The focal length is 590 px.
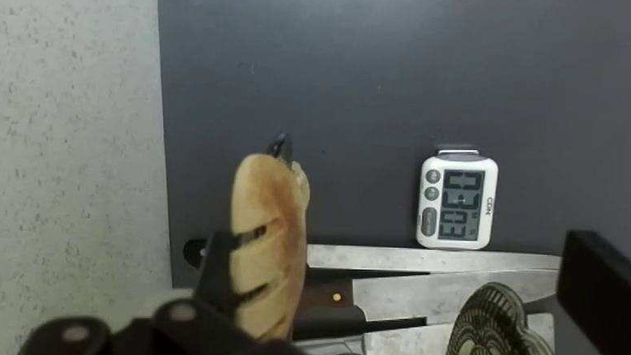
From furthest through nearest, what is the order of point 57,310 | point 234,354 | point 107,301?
point 107,301 → point 57,310 → point 234,354

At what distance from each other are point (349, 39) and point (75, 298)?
0.962ft

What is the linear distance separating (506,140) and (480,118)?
29mm

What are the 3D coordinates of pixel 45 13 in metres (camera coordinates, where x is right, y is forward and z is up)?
(-0.133, 0.287, 0.081)

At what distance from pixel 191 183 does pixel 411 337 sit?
0.243 metres

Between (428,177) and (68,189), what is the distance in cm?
29.1

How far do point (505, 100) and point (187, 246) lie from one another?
0.992 ft

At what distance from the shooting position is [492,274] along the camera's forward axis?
0.528 m

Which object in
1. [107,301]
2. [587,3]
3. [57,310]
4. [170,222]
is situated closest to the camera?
[57,310]

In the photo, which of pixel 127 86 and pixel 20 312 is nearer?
pixel 20 312

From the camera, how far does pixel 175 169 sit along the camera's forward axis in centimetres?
52.2

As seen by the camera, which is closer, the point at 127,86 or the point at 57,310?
the point at 57,310

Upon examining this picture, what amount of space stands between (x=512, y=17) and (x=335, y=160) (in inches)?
7.21

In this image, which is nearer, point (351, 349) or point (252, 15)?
point (252, 15)

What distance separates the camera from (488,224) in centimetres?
51.0

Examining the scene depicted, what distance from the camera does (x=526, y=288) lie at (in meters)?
0.530

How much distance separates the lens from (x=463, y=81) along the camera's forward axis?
1.636ft

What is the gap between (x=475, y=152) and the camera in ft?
1.662

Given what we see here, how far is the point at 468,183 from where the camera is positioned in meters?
0.500

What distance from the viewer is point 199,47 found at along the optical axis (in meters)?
0.495

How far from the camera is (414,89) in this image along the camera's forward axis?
50.1 centimetres

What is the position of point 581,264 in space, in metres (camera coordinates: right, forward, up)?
(0.066, 0.151, -0.022)

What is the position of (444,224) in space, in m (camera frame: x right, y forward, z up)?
(0.108, 0.509, -0.040)
